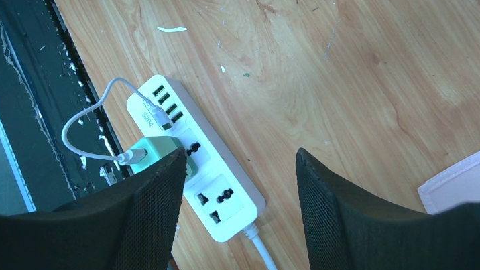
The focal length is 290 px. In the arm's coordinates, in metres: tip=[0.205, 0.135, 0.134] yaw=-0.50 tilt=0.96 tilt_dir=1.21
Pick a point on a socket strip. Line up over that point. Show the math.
Socket strip: at (222, 194)
Spot straight below the gripper: (271, 147)
Error right in the picture: about -0.039 m
Error up in the picture: about -0.039 m
Picture right, in the arm's axes = (cos(yaw), sin(yaw)) = (cos(-0.50), sin(-0.50)) = (0.878, -0.479)
Picture up, in the arm's axes = (-sin(yaw), cos(yaw)) = (0.479, 0.878)
Move = error right * picture right + error up * picture up = -0.039 * (0.878, -0.479) + (-0.039) * (0.479, 0.878) = (-0.053, -0.016) m
New position = tip + move = (0.205, 0.135) + (-0.053, -0.016) = (0.152, 0.119) m
Distance to move = sqrt((-0.053)^2 + (-0.016)^2) = 0.055 m
Already lined up (within 0.02 m)? 0.055 >= 0.02, so no
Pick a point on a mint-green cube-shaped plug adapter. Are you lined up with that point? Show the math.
Mint-green cube-shaped plug adapter: at (161, 145)
Spot straight below the gripper: (271, 147)
Error right in the picture: about -0.078 m
Error up in the picture: about 0.003 m
Picture right, in the arm's axes = (cos(yaw), sin(yaw)) = (cos(-0.50), sin(-0.50)) = (0.878, -0.479)
Picture up, in the arm's axes = (-sin(yaw), cos(yaw)) = (0.479, 0.878)
Move = error right * picture right + error up * picture up = -0.078 * (0.878, -0.479) + 0.003 * (0.479, 0.878) = (-0.067, 0.040) m
New position = tip + move = (0.205, 0.135) + (-0.067, 0.040) = (0.138, 0.175) m
Distance to move = sqrt((-0.067)^2 + 0.040^2) = 0.078 m
Lined up (within 0.02 m)? 0.078 >= 0.02, so no
